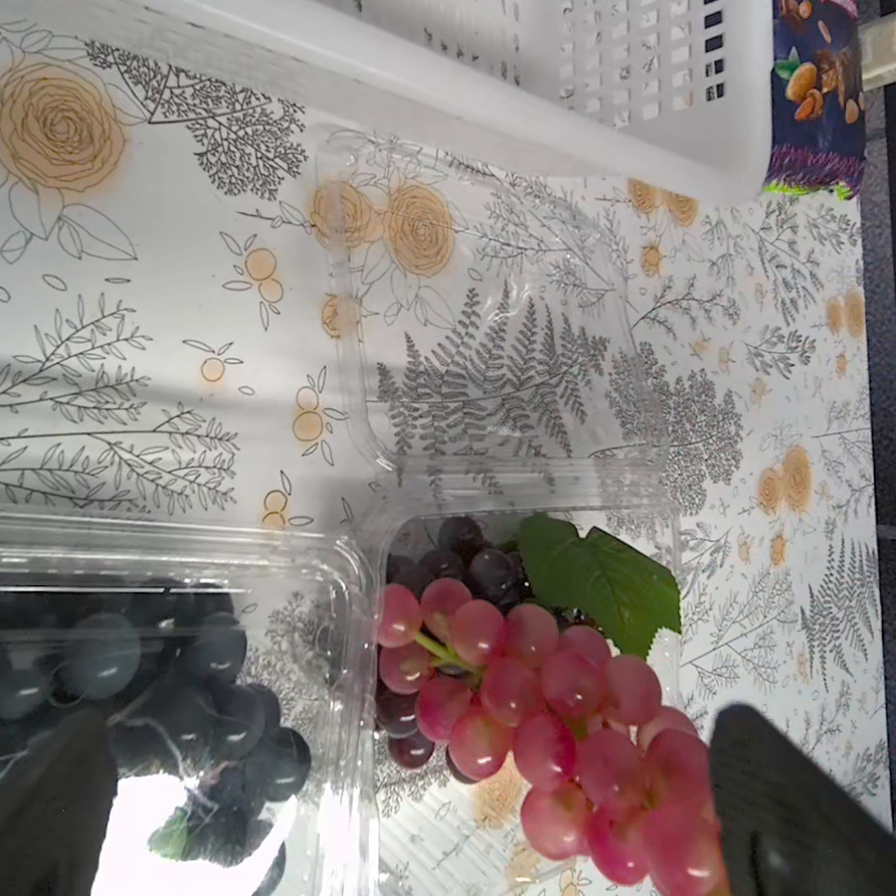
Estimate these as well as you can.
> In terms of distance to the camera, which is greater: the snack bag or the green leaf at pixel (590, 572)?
the snack bag
